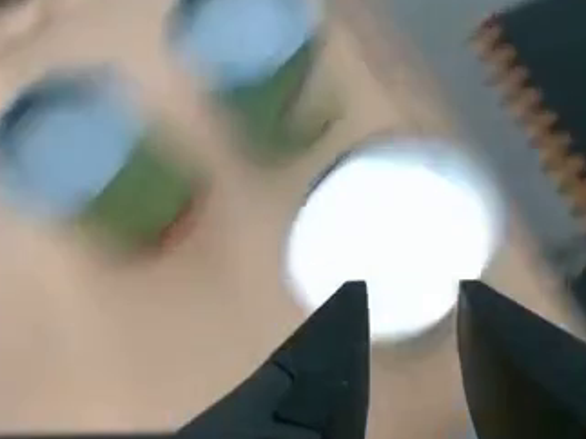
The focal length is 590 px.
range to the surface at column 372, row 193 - 12.0 inches
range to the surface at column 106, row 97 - 10.1 inches
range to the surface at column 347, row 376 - 2.7 inches
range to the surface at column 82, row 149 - 10.1 inches
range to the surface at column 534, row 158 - 51.1 inches
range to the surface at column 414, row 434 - 10.4 inches
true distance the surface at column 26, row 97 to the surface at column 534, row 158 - 48.7 inches
